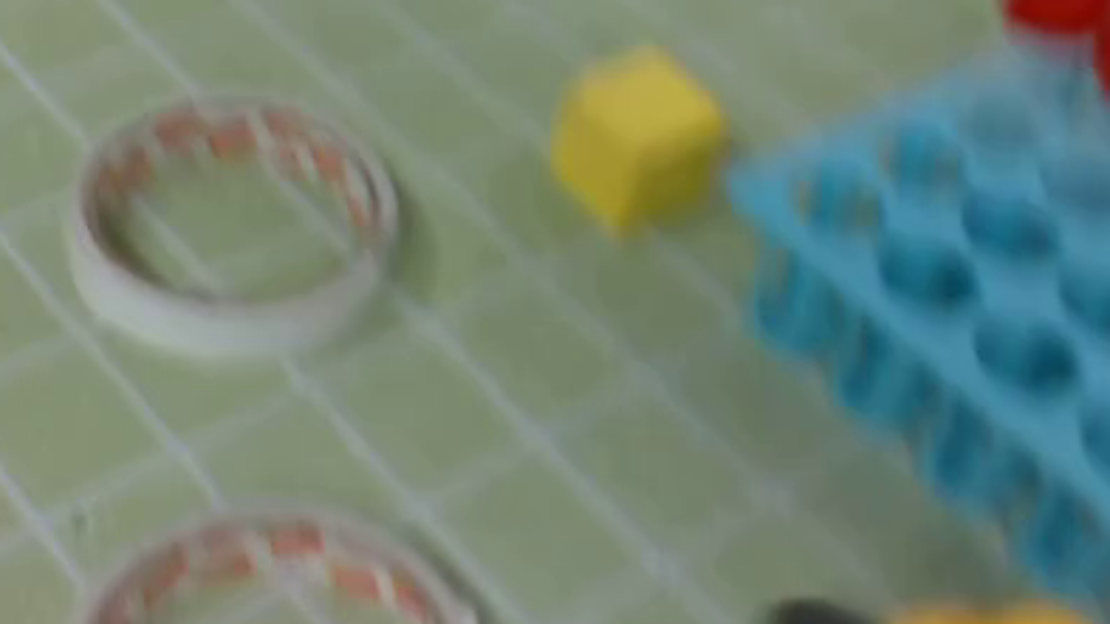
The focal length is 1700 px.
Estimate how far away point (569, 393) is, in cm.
48.4
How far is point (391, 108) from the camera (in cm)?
56.6
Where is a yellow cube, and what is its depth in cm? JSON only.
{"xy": [636, 128], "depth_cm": 52.4}
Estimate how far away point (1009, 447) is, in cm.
45.1
